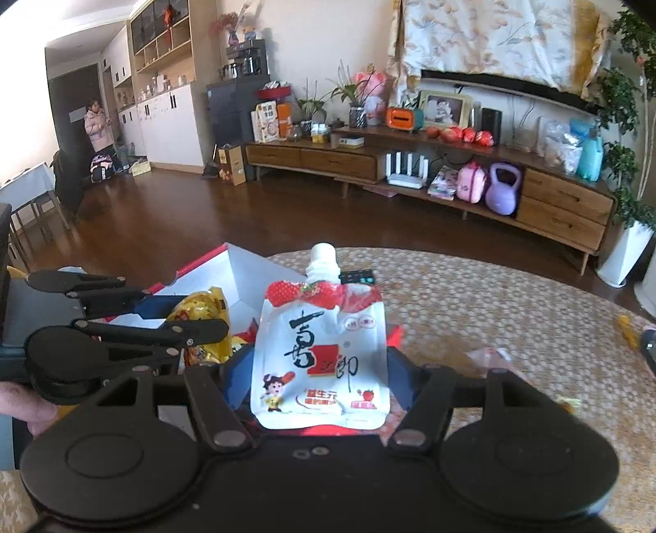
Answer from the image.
Query: Tell me how far into the scene the spot at (469, 52) sits, measured from the camera.
Result: 117 cm
Query: In this picture, how far from the camera is the spot at (509, 115)?
Result: 132 cm
Query: The spot at (175, 103) — depth?
Result: 253 cm
Query: How far from the camera would you say the spot at (277, 37) is?
Result: 189 cm
Query: What distance is the spot at (325, 131) from the camera at?
Result: 189 cm
Query: Work out how far the spot at (319, 108) is from the camera's viewpoint.
Result: 204 cm
Query: Looking at this photo, what's the depth of the spot at (118, 118)?
Result: 360 cm
